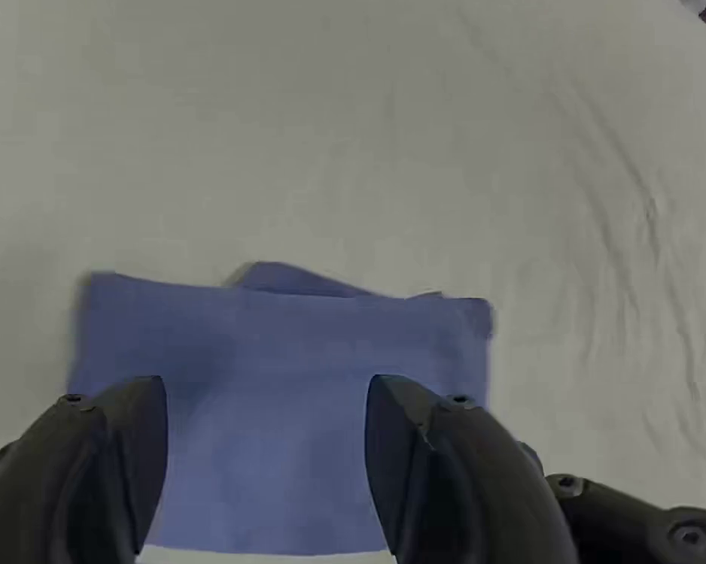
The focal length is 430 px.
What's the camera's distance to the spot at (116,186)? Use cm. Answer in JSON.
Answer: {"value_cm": 24.4}
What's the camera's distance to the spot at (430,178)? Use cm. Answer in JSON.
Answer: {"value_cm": 32.0}
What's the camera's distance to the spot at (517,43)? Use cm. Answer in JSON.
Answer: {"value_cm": 40.4}
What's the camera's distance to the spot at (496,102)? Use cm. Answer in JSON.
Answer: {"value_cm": 36.5}
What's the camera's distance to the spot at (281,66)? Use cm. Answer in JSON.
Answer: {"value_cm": 30.4}
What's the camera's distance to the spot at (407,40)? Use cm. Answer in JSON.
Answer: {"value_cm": 35.2}
